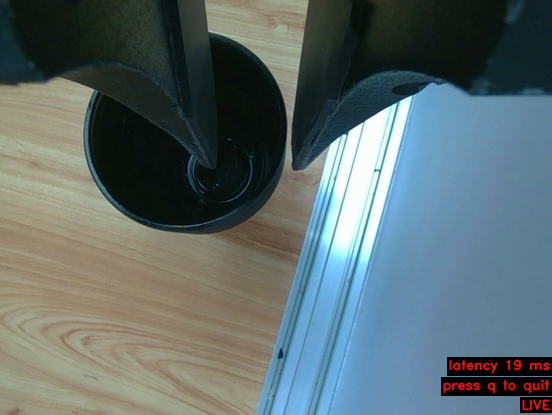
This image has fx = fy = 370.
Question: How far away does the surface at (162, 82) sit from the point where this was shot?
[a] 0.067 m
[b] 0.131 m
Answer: a

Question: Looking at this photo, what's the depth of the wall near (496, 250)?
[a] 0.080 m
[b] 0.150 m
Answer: b

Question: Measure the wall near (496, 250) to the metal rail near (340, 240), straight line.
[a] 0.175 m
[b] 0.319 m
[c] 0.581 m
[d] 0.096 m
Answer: a

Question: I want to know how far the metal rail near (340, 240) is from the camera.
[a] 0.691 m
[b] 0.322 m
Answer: b

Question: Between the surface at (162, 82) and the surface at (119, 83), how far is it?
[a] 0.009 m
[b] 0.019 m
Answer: a

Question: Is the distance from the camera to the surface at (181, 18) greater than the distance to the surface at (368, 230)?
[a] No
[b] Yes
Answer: a

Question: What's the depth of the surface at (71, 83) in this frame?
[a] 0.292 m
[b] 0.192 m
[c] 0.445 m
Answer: a

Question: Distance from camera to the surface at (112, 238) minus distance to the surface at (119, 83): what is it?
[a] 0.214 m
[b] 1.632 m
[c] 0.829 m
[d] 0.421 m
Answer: a

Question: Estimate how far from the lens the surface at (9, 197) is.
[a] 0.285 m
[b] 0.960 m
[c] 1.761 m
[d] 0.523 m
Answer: a

